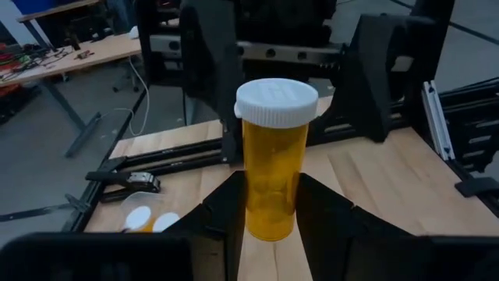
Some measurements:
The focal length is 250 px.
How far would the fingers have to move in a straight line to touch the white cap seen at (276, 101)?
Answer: Approx. 4.6cm
